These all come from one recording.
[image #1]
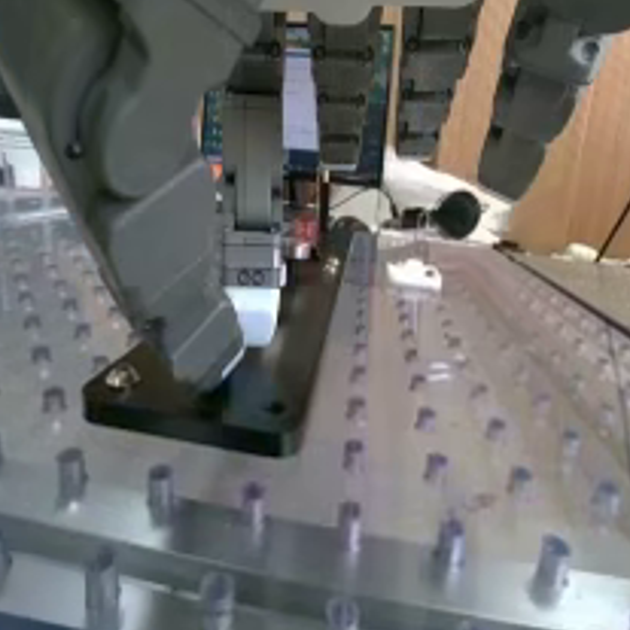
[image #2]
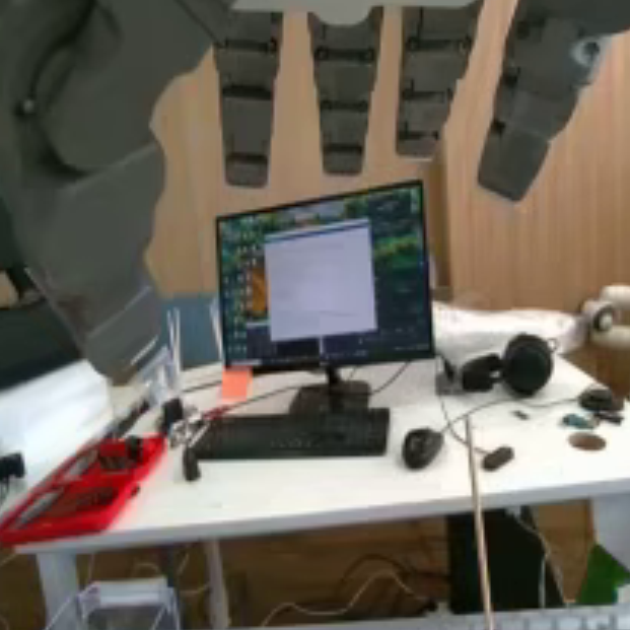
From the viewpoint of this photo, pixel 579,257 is 2412 mm away.
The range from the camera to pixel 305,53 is 2582 mm.
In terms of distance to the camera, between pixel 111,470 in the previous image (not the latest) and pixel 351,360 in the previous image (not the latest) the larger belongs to pixel 351,360 in the previous image (not the latest).
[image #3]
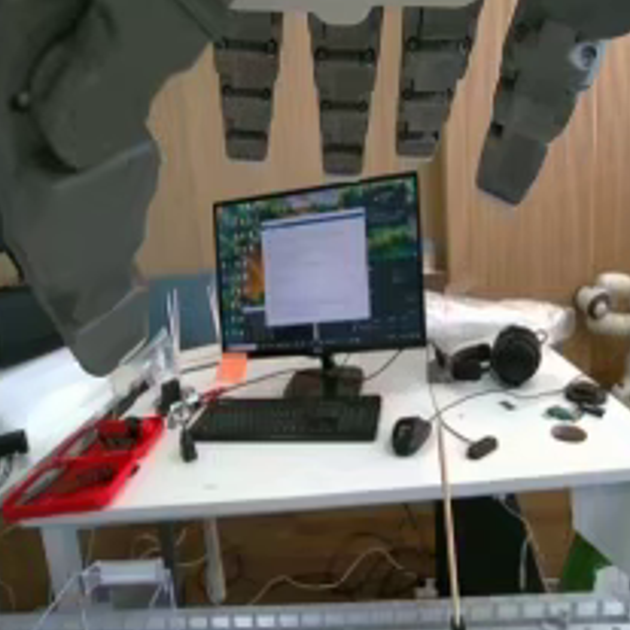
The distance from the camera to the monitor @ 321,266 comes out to 1068 mm.
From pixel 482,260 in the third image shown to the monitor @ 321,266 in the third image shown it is 1713 mm.
